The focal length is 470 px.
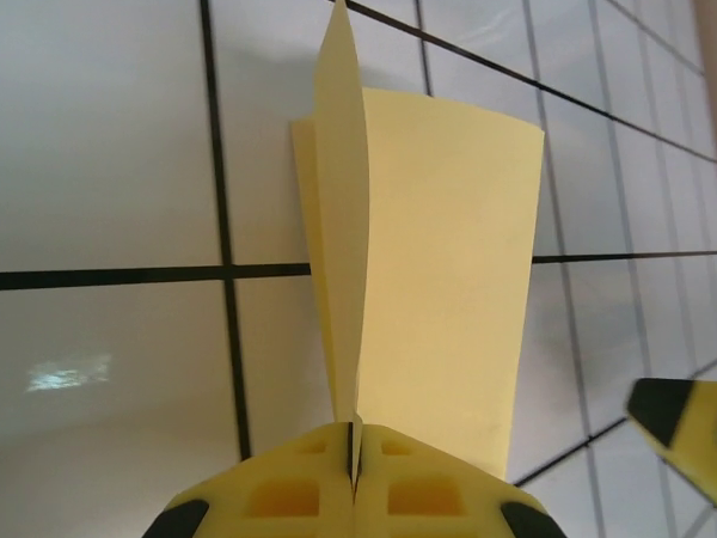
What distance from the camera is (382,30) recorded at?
0.19m

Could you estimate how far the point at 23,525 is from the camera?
3.74 inches

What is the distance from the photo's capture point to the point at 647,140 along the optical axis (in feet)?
1.26

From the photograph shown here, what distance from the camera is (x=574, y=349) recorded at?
25.9 cm

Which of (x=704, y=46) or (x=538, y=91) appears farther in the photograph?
(x=704, y=46)

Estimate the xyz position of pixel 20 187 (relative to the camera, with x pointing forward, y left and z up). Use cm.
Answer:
(10.3, 7.5, 1.8)

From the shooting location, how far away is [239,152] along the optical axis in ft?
0.46

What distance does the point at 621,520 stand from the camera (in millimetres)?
270

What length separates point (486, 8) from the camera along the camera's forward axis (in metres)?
0.25

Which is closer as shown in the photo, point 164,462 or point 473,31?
point 164,462

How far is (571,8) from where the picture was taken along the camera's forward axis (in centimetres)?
32.0

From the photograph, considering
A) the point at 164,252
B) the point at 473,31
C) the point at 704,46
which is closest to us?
the point at 164,252

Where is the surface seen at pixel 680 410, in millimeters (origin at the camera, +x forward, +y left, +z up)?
(178, -121, -53)

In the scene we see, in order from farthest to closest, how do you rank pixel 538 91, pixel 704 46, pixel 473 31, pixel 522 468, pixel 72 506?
1. pixel 704 46
2. pixel 538 91
3. pixel 473 31
4. pixel 522 468
5. pixel 72 506

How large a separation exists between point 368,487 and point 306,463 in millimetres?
12

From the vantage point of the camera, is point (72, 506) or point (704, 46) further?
point (704, 46)

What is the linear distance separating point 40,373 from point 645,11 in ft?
1.74

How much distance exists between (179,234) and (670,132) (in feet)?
1.53

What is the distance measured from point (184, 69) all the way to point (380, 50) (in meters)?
0.09

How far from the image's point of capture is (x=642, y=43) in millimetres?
410

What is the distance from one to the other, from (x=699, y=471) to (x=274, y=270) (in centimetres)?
16.6

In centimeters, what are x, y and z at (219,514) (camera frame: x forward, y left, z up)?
(6.0, 1.8, -3.2)

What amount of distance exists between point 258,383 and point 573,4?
33.2 centimetres
